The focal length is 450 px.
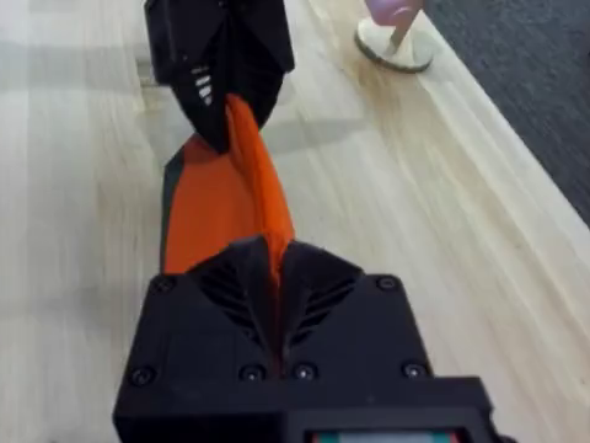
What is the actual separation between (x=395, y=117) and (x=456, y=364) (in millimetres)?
261

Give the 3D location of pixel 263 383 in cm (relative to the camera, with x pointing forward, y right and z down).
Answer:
(10.3, -0.7, 3.7)

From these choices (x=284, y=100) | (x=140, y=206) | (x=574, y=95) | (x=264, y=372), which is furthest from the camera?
(x=574, y=95)

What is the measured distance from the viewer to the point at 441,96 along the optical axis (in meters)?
0.528

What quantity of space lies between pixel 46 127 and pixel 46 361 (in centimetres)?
18.9

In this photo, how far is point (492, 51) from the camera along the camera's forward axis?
100.79 inches

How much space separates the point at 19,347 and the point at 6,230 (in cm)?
8.3

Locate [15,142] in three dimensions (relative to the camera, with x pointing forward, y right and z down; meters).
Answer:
(0.331, -0.213, -0.061)

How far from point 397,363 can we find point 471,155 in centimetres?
40.7

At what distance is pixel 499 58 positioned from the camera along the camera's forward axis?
2.537 meters

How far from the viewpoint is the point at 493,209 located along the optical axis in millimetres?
438

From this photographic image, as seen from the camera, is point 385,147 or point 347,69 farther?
point 347,69

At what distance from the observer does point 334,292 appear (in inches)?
5.71

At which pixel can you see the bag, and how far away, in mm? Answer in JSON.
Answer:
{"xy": [225, 211], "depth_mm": 260}

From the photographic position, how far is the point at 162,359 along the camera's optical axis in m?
0.113

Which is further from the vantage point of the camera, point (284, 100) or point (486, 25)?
point (486, 25)

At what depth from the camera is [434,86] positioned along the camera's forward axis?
53.6 centimetres

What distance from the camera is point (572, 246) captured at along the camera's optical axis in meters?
0.439
